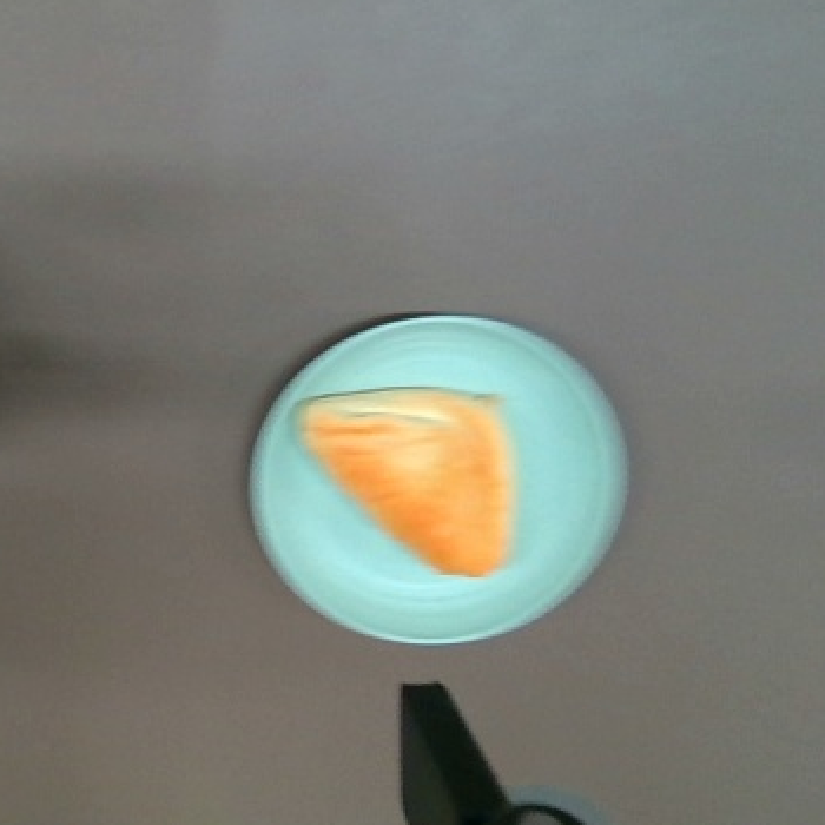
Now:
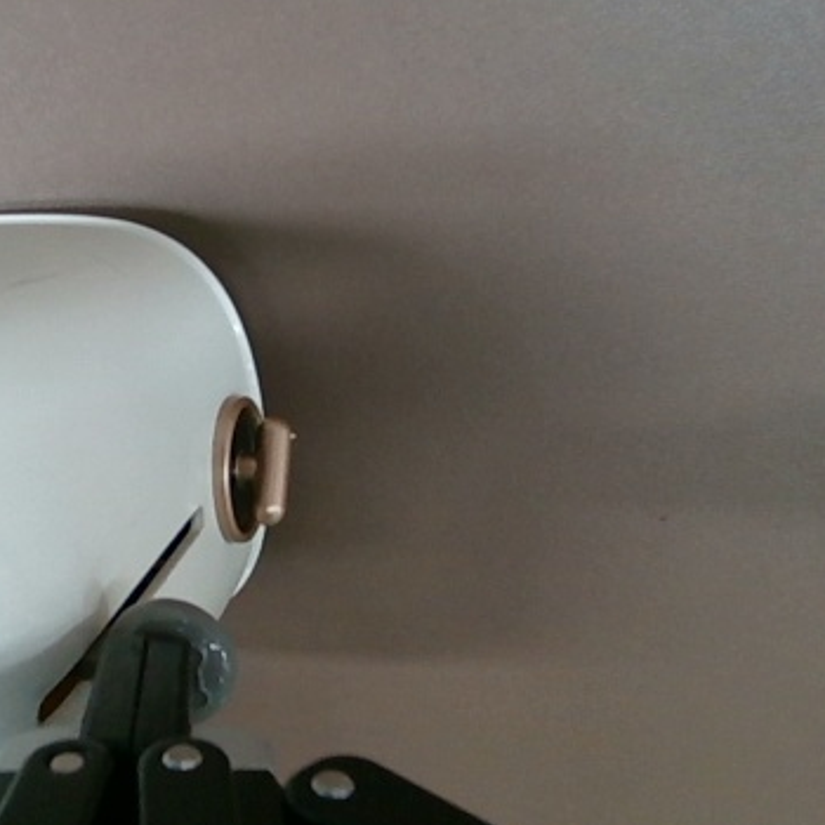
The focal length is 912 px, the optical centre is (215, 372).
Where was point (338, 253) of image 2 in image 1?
out of view
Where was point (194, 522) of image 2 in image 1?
out of view
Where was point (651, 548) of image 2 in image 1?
[41, 393]
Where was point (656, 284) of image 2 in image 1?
[43, 262]
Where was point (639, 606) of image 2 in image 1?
[35, 423]
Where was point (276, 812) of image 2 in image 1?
on the gripper
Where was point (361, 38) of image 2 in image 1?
out of view
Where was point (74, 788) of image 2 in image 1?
on the gripper
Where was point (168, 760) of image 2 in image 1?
on the gripper
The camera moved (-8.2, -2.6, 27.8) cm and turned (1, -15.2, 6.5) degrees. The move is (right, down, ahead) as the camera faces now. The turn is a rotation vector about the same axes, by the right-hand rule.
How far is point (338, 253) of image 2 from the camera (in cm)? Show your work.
Same point in image 1: out of view, so can't triangulate
Estimated depth ≈ 26.2 cm
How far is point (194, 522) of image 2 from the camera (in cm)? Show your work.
Same point in image 1: out of view, so can't triangulate
Estimated depth ≈ 21.8 cm
